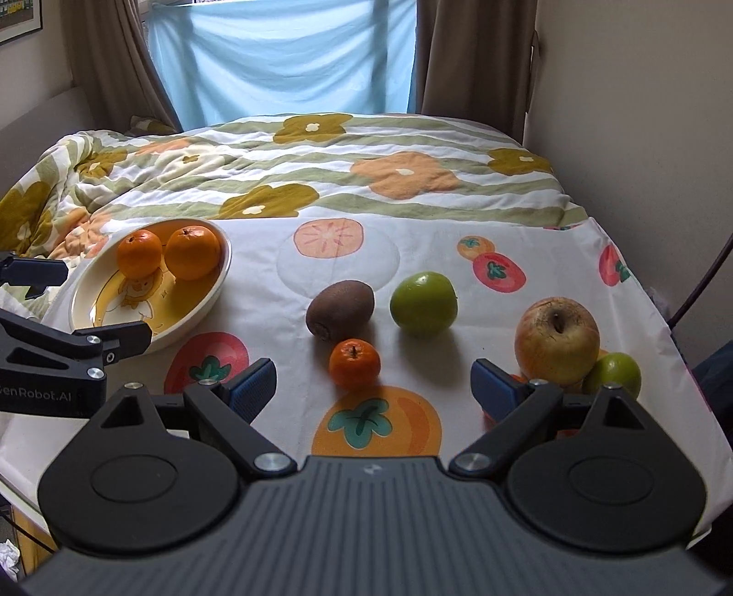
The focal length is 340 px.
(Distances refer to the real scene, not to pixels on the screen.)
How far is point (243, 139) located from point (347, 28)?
0.729 meters

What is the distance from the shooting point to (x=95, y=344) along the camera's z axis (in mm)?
106

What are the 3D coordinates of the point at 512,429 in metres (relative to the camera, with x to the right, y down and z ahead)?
(0.032, 0.033, 0.067)

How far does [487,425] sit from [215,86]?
175.4 centimetres

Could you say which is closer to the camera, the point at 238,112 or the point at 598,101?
the point at 598,101

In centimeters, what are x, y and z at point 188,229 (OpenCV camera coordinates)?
(-18.5, -5.4, 31.1)

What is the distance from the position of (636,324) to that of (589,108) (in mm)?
978

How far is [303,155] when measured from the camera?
3.218 ft

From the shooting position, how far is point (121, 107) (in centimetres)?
125.6

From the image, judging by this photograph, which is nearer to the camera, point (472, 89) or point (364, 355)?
point (364, 355)

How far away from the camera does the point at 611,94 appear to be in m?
0.729

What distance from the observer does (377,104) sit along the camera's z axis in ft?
4.874

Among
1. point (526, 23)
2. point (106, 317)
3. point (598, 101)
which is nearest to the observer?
point (106, 317)

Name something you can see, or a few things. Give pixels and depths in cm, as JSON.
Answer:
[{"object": "green apple", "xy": [424, 303], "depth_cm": 26.5}, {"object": "small table", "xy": [257, 321], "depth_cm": 29.8}, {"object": "flowered quilt", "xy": [321, 174], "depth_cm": 87.5}, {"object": "kiwi", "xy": [340, 308], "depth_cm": 26.9}, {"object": "wall", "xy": [642, 115], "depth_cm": 62.6}, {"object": "yellow apple", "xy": [557, 340], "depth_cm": 21.9}]

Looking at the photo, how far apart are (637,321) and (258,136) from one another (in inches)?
48.32

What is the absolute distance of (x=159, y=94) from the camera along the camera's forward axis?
4.174ft

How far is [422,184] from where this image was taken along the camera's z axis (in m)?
0.855

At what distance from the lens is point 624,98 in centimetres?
67.8
